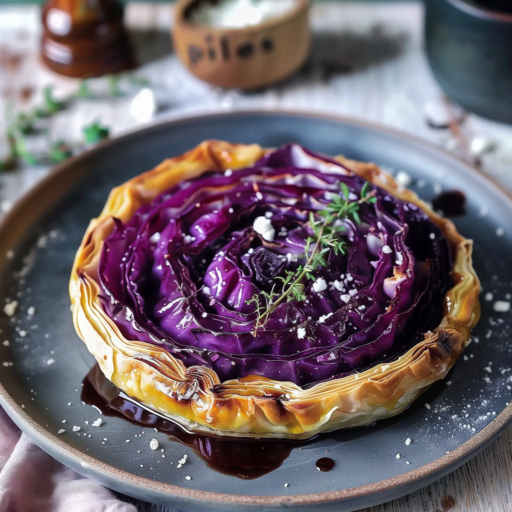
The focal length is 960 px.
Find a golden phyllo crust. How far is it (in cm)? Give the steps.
Location: (262, 392)
Edge pixels: (72, 297), (453, 361)
Span in pixels = √((453 - 72)² + (361 - 297)²) = 386 px
True span ≈ 16.2 cm
Distance from the camera = focal length × true span / span in pixels = 960 × 16.2 / 386 = 40.3 cm
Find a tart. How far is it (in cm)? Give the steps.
Location: (272, 291)
Edge pixels: (72, 279), (478, 303)
Span in pixels = √((478 - 72)² + (303 - 279)²) = 407 px
True span ≈ 17.7 cm
Distance from the camera = focal length × true span / span in pixels = 960 × 17.7 / 407 = 41.7 cm
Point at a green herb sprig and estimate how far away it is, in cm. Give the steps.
Location: (318, 252)
Edge pixels: (253, 333), (367, 181)
Span in pixels = √((367 - 253)² + (333 - 181)²) = 190 px
True span ≈ 8.3 cm
Distance from the camera = focal length × true span / span in pixels = 960 × 8.3 / 190 = 41.9 cm
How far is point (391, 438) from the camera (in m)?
0.40
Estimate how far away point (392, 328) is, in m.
0.40
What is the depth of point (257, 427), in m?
0.39
